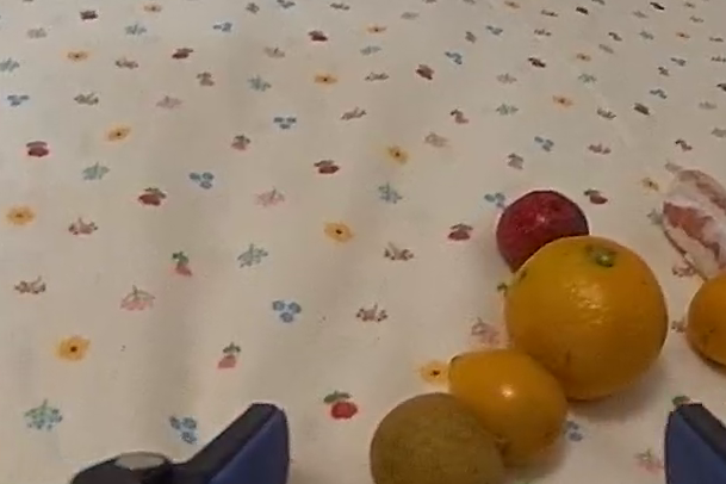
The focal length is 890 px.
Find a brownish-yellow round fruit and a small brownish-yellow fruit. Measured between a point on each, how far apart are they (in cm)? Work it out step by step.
Brownish-yellow round fruit: at (588, 316), depth ≈ 20.1 cm
Small brownish-yellow fruit: at (508, 391), depth ≈ 18.8 cm
Offset in the image plane ≈ 2.4 cm
Depth offset = 20.1 - 18.8 = 1.3 cm
Total distance = √(offset in the image plane² + depth offset²) = √(2.4² + 1.3²) = 2.7 cm
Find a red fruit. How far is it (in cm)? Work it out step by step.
Pixel: (535, 218)
Edge pixels: (497, 243), (575, 204)
Span in the image = √((575 - 497)² + (243 - 204)²) = 87 px
Real span ≈ 2.4 cm
Depth = focal length · real span / span in the image = 890 · 2.4 / 87 = 24.6 cm
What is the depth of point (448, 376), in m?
0.195
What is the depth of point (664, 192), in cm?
30.6
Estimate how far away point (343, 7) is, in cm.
36.1
